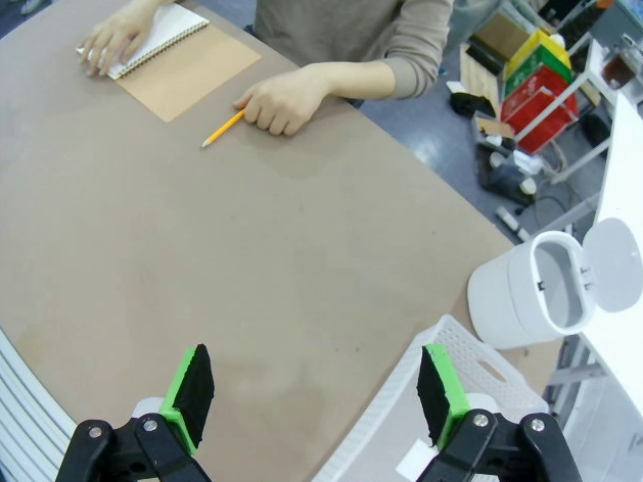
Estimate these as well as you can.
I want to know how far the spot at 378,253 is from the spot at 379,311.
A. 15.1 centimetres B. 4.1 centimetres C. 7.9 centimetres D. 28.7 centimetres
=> C.
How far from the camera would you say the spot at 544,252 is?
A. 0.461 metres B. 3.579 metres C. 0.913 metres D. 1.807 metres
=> A.
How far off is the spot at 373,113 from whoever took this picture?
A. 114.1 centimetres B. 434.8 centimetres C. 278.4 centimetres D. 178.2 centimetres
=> D.
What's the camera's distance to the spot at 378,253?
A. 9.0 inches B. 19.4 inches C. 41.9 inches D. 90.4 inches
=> B.
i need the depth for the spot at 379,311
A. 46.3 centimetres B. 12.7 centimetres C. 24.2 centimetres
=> A.
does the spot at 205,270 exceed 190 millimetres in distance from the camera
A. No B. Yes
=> B.
